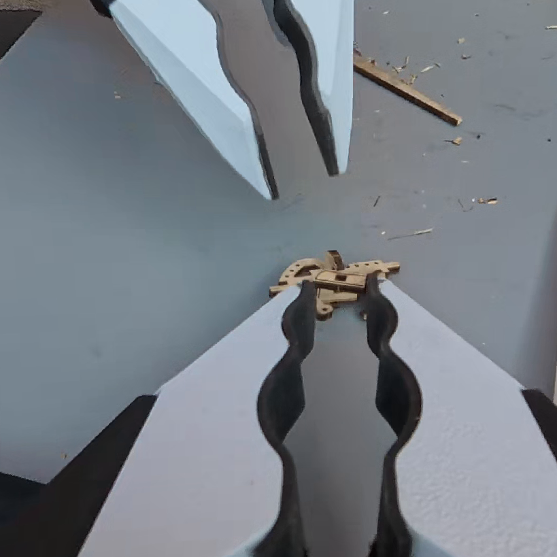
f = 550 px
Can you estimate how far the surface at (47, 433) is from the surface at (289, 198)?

They're about 12.4 cm apart.

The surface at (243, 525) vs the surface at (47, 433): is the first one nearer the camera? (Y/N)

Y.

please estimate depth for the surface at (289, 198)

Around 23.0 cm.

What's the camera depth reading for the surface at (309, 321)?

It's about 12.8 cm away.

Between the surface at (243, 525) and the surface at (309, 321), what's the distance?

Best guess: 6.3 cm.

